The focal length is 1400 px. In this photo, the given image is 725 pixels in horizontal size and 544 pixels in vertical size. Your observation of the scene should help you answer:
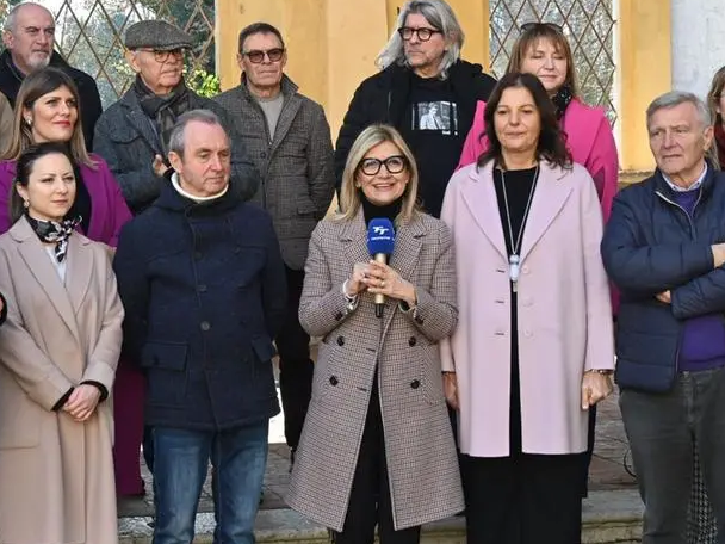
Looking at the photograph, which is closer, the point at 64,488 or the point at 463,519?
the point at 64,488

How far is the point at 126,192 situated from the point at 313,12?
12.5 ft

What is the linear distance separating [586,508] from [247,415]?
1932 mm

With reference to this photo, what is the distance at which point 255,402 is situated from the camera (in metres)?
5.08

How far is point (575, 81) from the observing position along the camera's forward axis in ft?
18.7

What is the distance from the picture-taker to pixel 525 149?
5.21m

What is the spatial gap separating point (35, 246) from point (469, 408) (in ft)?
5.50

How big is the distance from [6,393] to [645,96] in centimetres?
677

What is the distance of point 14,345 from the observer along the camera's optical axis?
4.82 m

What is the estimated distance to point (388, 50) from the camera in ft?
20.2

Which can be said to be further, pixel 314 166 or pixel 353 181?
pixel 314 166

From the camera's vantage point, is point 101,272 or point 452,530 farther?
point 452,530

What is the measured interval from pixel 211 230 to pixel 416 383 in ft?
3.05

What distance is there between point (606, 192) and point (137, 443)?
7.12ft

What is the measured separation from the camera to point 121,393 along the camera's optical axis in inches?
219

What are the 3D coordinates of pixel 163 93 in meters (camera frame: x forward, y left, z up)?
(5.97, 0.85, 0.76)

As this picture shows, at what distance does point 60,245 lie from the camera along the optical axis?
4980 millimetres

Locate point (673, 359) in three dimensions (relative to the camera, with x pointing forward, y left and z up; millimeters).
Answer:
(5105, -1119, -316)

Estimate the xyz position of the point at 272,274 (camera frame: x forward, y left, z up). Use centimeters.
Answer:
(523, 34, -1)

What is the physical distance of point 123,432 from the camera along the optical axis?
569cm

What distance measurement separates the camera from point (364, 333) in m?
5.10
